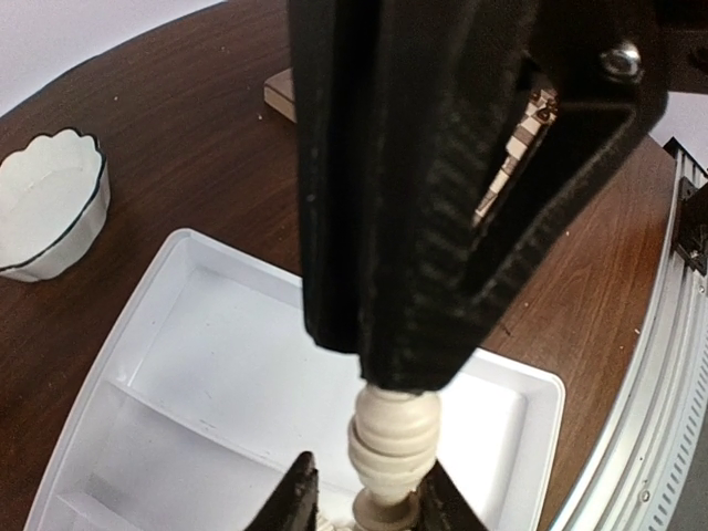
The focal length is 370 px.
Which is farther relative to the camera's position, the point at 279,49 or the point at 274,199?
the point at 279,49

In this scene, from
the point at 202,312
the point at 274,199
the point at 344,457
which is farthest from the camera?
the point at 274,199

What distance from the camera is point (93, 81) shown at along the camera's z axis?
327 millimetres

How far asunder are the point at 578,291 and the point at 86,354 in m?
0.398

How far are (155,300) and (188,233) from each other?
0.153 ft

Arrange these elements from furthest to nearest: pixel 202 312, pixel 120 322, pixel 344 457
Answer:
pixel 202 312 > pixel 344 457 > pixel 120 322

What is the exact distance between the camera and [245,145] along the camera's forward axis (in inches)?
12.13

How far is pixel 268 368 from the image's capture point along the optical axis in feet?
0.737

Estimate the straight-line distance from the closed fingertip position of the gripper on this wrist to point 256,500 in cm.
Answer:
13.8

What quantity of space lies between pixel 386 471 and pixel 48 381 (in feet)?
0.868

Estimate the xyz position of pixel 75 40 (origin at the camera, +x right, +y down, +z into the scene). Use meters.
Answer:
(-0.390, -0.320, 0.329)

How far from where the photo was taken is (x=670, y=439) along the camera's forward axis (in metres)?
0.242

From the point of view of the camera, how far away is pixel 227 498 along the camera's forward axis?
18.4cm

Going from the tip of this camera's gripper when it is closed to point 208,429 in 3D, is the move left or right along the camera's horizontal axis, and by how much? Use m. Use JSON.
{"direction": "left", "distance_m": 0.095}

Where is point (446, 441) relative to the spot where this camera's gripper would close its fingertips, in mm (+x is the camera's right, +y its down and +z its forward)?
(52, 54, 128)

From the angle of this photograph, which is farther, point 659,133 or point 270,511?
point 659,133

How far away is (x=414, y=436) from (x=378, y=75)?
5.6 cm

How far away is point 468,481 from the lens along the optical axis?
0.210m

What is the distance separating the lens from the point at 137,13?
375 mm

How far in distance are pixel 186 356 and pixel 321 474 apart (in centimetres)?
11.2

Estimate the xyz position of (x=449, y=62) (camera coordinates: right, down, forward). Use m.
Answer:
(0.009, -0.021, 0.033)

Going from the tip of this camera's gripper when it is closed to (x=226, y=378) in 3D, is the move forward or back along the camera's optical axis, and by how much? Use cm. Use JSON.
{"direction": "forward", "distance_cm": 12.3}

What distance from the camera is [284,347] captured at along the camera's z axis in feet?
0.761

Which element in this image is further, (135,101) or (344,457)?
(135,101)

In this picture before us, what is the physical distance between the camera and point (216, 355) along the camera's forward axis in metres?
0.222

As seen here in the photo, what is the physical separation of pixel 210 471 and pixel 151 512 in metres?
0.050

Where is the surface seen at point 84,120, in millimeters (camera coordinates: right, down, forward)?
(-299, -168, 298)
